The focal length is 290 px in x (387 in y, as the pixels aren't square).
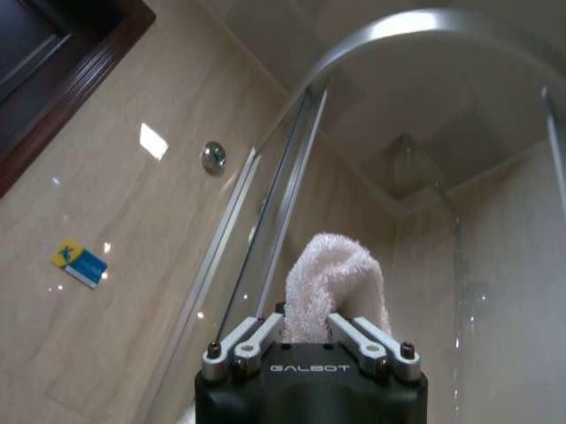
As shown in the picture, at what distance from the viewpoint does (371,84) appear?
1188 mm

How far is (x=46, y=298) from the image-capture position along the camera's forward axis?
2.435ft

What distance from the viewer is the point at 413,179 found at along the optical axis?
1386 millimetres

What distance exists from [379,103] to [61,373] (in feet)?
4.172

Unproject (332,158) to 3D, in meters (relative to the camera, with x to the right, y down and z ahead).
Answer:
(0.235, -0.215, 1.447)

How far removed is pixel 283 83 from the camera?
1363 millimetres

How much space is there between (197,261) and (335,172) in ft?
2.530

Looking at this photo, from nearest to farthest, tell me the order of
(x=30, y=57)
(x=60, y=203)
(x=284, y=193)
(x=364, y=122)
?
(x=284, y=193), (x=60, y=203), (x=30, y=57), (x=364, y=122)

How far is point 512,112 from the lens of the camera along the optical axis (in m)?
1.051

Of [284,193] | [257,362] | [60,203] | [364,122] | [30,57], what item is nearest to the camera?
[257,362]

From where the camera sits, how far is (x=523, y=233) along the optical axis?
955 mm

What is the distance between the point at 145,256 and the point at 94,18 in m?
0.731

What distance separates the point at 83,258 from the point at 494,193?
56.21 inches

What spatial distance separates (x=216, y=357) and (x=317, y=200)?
121.7cm

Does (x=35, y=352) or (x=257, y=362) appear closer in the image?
(x=257, y=362)

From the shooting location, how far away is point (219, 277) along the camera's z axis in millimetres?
958

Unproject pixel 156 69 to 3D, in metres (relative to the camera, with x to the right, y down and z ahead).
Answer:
(-0.485, -0.412, 1.078)

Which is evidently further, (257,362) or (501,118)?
(501,118)

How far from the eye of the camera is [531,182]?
3.316 feet

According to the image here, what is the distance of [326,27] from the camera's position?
113.7cm

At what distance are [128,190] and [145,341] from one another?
35.7 centimetres

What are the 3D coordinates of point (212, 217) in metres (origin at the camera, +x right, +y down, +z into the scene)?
(-0.263, 0.006, 1.042)

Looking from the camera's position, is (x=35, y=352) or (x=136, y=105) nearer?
(x=35, y=352)
